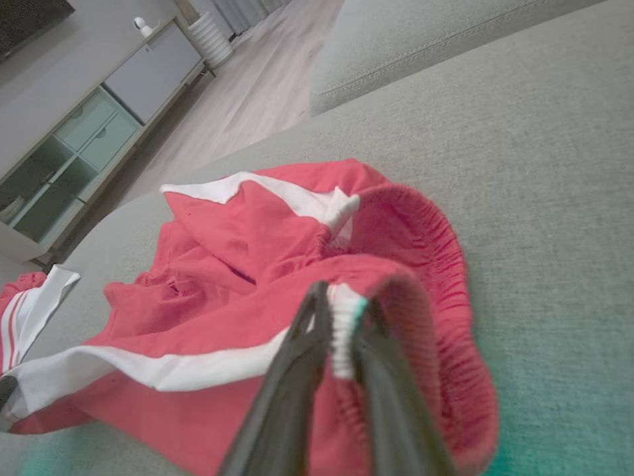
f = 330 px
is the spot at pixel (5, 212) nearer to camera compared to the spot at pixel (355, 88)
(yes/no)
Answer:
no
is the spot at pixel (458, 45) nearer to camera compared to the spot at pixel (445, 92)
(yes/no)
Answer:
no
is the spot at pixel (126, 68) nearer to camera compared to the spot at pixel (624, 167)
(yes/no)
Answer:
no
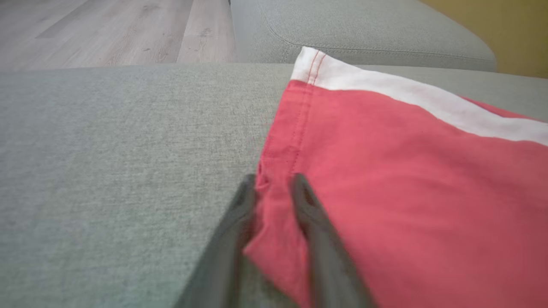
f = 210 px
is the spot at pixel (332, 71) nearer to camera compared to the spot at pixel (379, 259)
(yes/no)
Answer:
no
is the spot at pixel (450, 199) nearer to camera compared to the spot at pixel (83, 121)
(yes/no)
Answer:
yes
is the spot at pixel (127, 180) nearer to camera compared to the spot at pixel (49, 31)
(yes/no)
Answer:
yes
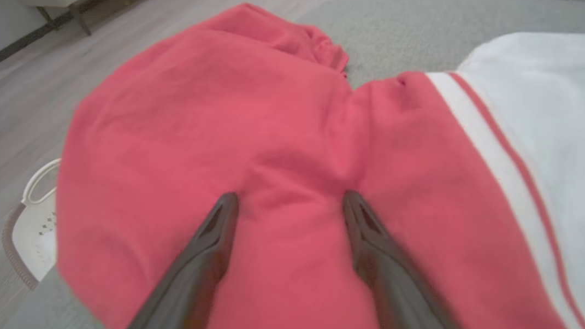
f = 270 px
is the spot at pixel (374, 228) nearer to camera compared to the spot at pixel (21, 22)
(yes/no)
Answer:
yes
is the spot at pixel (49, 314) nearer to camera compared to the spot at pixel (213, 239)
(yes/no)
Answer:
no
